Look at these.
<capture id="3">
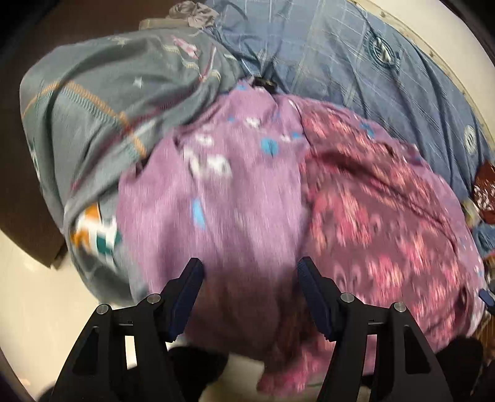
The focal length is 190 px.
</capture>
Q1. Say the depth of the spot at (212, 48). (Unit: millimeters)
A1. 312

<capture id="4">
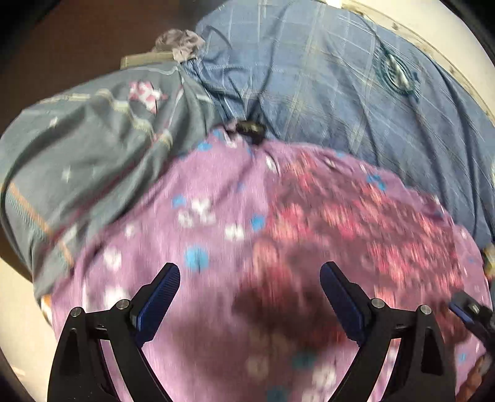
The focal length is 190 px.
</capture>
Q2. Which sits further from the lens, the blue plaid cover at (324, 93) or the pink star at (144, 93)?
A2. blue plaid cover

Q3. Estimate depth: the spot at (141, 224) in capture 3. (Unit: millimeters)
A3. 124

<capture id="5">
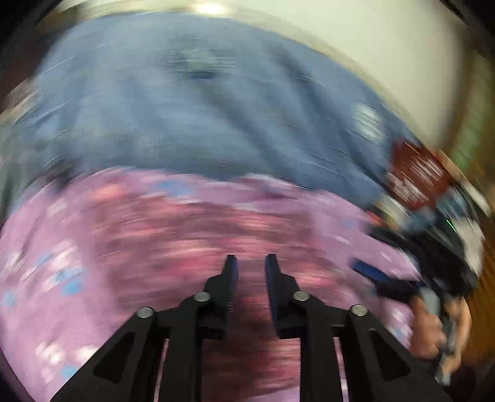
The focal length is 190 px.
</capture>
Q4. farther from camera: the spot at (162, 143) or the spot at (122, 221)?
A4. spot at (162, 143)

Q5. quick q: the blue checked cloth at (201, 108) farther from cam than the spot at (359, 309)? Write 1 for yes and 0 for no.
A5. 1

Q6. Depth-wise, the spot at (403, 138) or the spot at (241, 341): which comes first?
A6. spot at (241, 341)

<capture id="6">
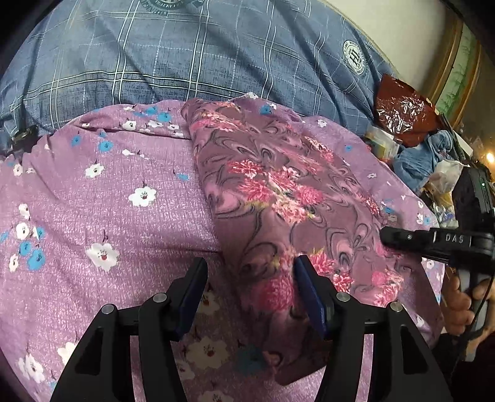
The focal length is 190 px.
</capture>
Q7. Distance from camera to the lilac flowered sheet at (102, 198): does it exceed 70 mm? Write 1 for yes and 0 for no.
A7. 1

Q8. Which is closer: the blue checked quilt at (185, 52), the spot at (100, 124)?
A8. spot at (100, 124)

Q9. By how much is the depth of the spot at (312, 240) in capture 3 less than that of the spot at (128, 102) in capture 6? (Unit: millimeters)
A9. 92

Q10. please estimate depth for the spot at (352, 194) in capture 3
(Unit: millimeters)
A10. 206

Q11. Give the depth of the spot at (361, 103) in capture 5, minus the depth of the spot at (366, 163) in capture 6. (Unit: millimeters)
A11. 141

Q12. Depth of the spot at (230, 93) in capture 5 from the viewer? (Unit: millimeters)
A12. 386

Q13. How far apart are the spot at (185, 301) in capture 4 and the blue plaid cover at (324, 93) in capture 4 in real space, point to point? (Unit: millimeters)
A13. 453

